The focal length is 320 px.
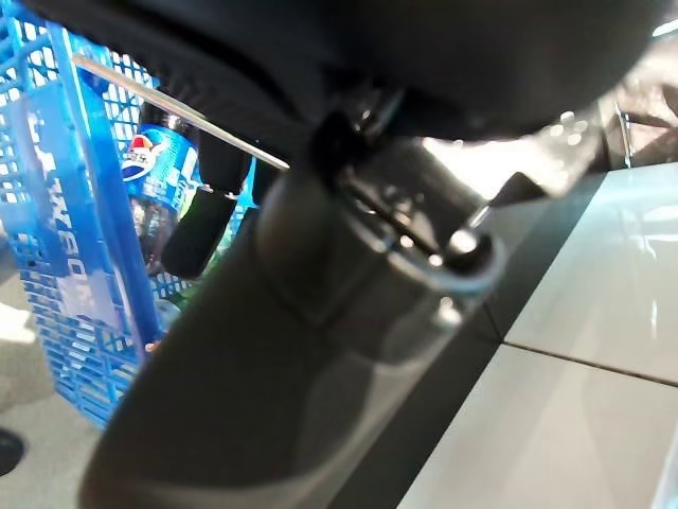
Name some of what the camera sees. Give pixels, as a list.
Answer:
- dark cola bottle (154, 186)

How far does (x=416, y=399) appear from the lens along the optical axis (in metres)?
0.622
